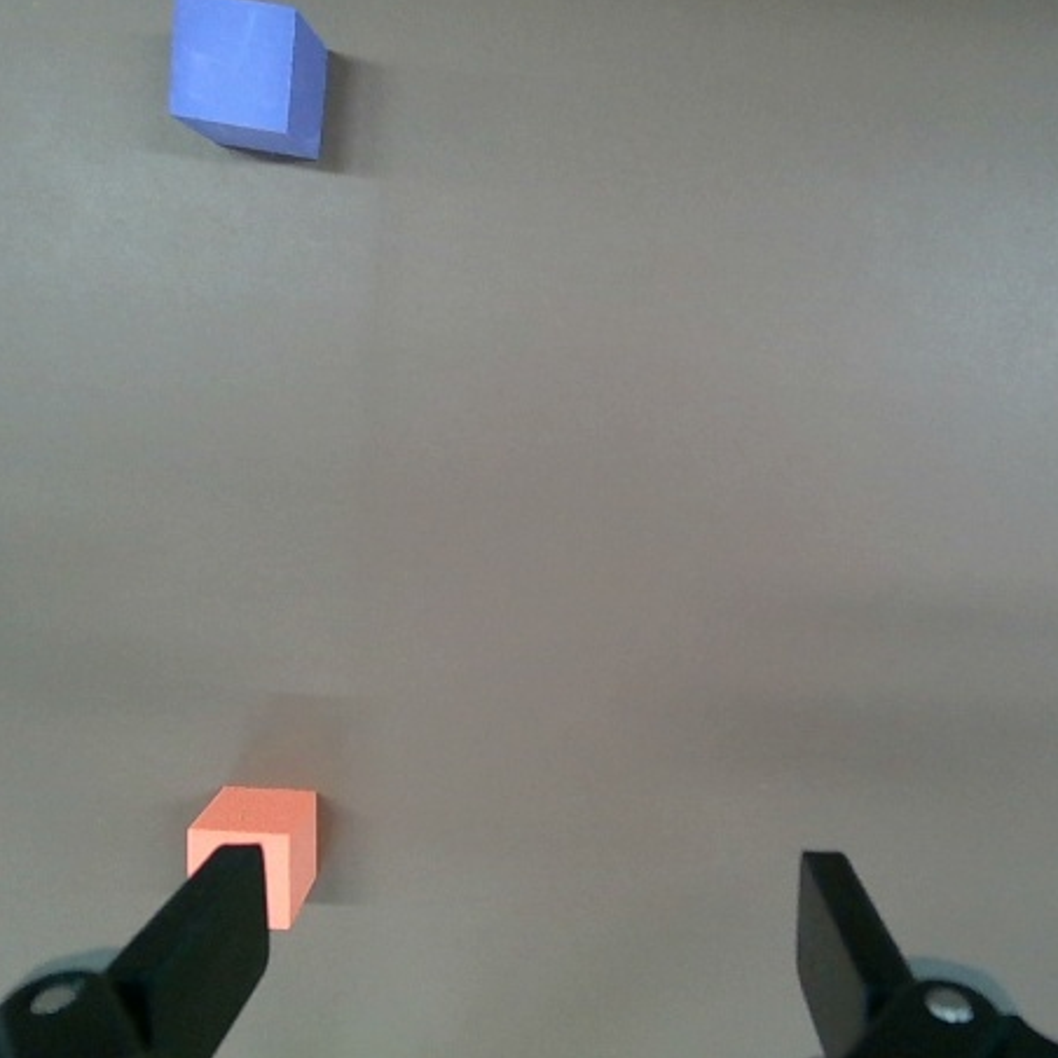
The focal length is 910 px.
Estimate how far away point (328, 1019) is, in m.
0.623
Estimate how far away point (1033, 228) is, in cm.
54.3
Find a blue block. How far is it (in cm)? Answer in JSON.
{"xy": [249, 59], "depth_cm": 45.4}
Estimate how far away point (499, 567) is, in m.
0.569
